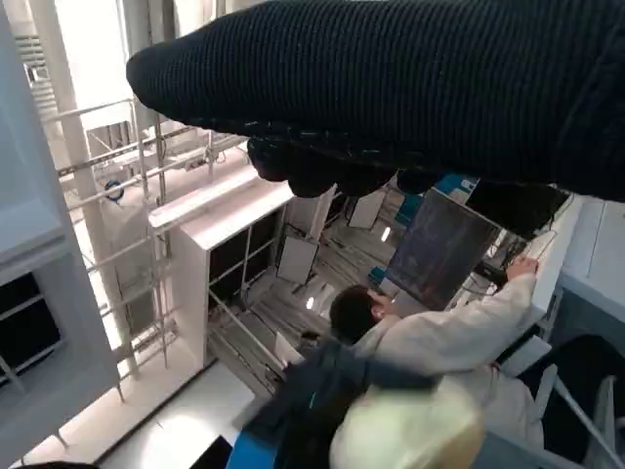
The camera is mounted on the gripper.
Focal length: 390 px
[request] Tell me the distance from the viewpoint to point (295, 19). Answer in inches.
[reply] 2.5 in
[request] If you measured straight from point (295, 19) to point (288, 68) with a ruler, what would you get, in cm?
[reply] 0.8 cm
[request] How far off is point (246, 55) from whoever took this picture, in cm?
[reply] 6.7 cm
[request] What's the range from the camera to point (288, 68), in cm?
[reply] 6.4 cm
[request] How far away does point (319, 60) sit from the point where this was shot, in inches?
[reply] 2.4 in
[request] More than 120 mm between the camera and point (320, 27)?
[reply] no
